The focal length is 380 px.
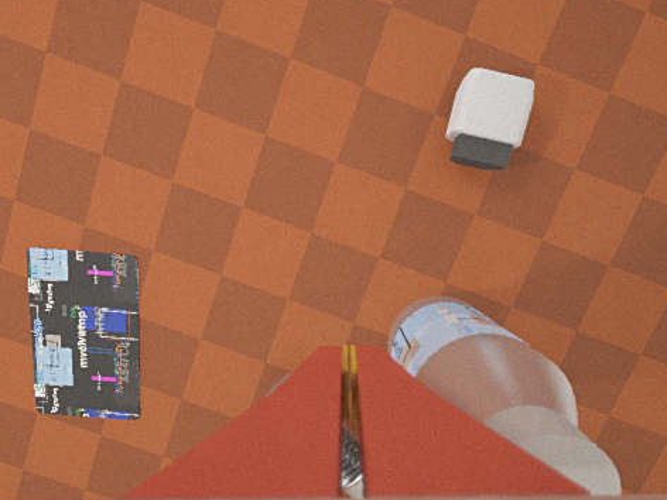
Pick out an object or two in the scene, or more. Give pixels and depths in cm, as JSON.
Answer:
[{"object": "card", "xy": [85, 332], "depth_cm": 18.8}, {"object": "bottle", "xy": [499, 386], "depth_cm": 9.6}, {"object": "plug", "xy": [489, 119], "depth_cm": 15.7}]

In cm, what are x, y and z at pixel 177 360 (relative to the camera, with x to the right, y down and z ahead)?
(-7.8, 5.7, 18.8)

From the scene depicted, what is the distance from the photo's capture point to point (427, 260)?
18.0cm

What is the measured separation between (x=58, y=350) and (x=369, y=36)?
0.211 meters

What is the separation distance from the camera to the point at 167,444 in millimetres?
191

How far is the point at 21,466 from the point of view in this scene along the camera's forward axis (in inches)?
7.69

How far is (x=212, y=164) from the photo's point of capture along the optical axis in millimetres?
180

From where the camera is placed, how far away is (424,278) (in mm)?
181

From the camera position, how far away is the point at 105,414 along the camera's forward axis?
19.1 centimetres

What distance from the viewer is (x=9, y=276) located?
188 millimetres

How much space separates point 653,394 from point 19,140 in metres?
0.329

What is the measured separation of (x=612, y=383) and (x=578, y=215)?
86mm

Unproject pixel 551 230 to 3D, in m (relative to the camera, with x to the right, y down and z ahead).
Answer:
(0.103, -0.008, 0.177)

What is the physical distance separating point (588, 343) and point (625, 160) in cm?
8.7

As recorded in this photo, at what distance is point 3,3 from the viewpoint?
0.179 m
